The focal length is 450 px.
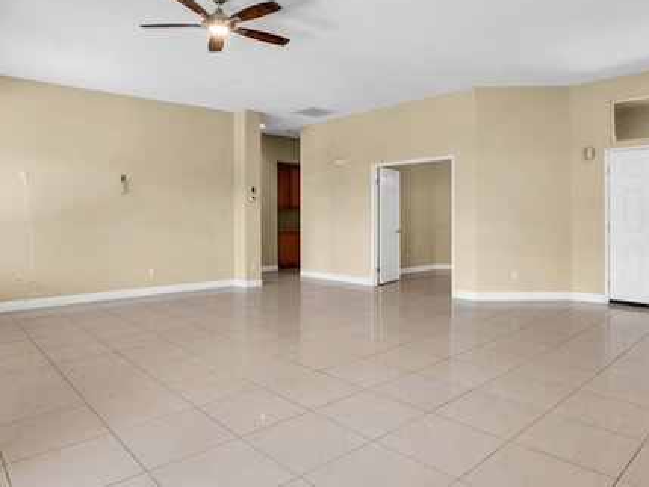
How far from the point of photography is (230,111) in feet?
25.1

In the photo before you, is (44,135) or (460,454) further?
(44,135)

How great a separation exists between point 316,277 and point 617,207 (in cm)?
494

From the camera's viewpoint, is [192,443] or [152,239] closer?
[192,443]

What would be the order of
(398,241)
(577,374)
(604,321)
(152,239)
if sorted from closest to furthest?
1. (577,374)
2. (604,321)
3. (152,239)
4. (398,241)

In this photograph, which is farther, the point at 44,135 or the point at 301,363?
the point at 44,135

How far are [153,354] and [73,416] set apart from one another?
1241 mm

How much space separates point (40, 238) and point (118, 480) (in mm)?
4873

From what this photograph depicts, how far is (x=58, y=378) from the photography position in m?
3.44

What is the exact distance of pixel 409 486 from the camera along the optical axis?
2054mm

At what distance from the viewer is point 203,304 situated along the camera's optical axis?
6.25 metres

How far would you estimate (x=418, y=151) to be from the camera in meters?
6.99

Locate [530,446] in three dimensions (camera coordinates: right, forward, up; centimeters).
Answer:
(107, 239, -105)

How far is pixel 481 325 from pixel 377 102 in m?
3.89

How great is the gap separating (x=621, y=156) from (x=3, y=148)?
7.85 m

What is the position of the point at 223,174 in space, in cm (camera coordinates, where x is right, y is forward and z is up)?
(-172, 770, 118)

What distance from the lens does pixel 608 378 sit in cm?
335

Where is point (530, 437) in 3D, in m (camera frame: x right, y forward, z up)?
(1.11, 2.48, -1.05)

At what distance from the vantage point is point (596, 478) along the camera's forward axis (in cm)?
210

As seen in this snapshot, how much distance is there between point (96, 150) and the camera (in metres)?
6.36

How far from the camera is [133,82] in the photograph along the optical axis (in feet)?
19.6

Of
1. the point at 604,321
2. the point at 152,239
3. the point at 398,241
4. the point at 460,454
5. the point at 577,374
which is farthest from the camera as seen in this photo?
the point at 398,241

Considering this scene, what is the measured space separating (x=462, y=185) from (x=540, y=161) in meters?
1.09
